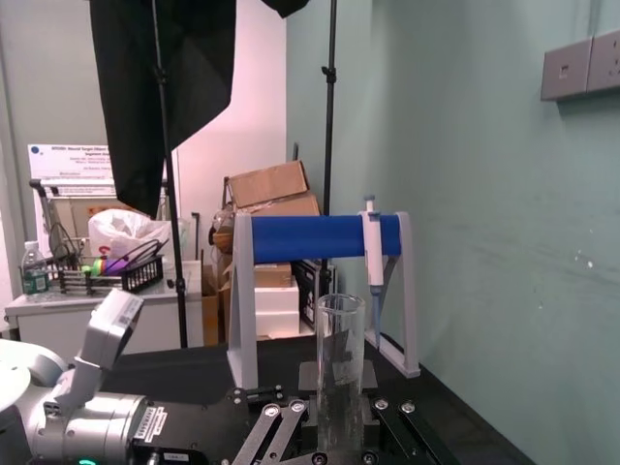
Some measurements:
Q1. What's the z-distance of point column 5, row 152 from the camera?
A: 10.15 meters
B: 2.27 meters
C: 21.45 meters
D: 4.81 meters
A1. B

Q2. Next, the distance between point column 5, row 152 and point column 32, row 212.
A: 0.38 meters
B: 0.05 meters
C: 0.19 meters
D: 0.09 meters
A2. A

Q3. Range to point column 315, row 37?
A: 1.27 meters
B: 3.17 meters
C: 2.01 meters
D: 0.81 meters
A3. C

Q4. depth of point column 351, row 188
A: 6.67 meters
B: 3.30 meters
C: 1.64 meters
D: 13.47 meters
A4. C

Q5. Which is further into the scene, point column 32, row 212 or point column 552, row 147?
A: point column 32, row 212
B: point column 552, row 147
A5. A

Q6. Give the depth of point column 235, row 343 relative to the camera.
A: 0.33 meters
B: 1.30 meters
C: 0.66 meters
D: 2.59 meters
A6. C

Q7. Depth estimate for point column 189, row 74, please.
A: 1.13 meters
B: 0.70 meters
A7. A

